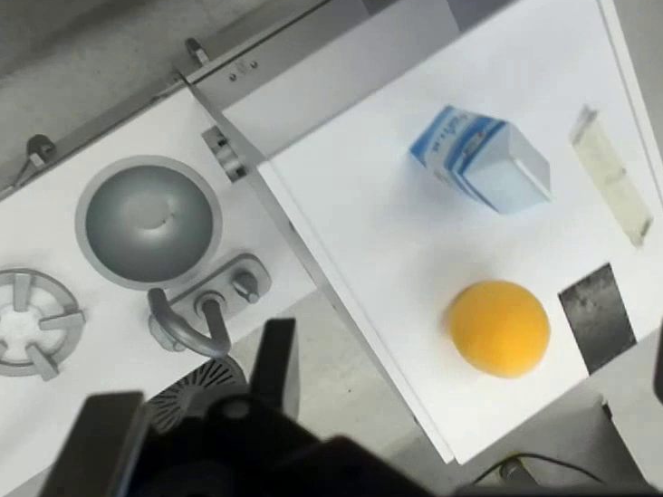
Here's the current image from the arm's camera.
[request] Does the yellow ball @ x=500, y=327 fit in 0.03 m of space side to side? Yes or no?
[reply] no
